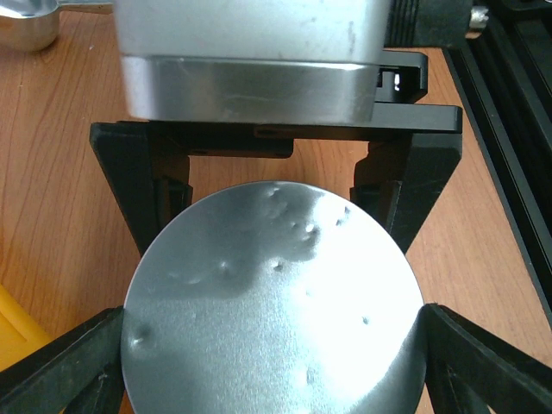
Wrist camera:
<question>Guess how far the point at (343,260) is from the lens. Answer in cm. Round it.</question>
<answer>Roughly 10cm.</answer>
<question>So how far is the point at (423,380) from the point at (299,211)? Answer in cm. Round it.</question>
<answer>Roughly 6cm.</answer>
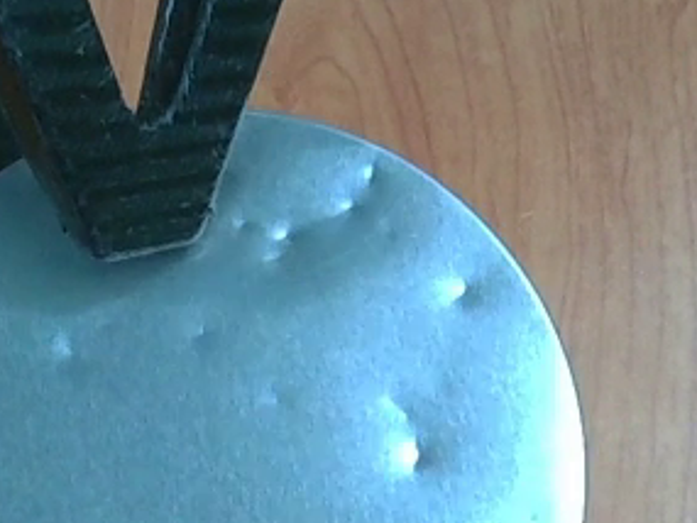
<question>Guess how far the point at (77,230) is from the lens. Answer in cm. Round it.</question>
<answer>Roughly 10cm.</answer>
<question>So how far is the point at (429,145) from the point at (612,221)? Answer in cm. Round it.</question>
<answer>Roughly 4cm.</answer>
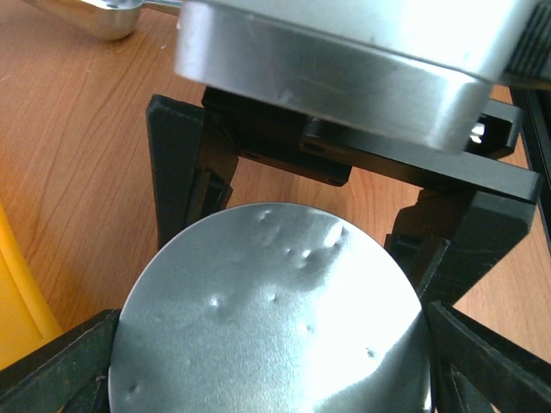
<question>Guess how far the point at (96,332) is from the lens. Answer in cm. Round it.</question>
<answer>Roughly 8cm.</answer>
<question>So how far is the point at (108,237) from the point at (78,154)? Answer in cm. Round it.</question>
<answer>Roughly 7cm.</answer>
